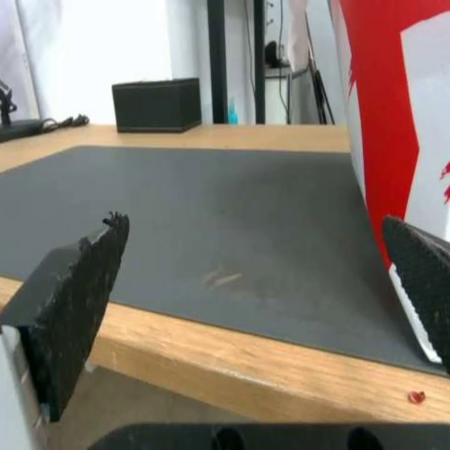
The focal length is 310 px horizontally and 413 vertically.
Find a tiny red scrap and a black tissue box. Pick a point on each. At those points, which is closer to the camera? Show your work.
Tiny red scrap: pixel (417, 397), depth: about 16.2 cm
Black tissue box: pixel (159, 107), depth: about 77.2 cm
Compare the depths: 16.2 < 77.2
Closer: tiny red scrap
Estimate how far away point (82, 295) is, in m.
0.09
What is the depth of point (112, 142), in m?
0.73
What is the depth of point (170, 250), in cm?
29.7
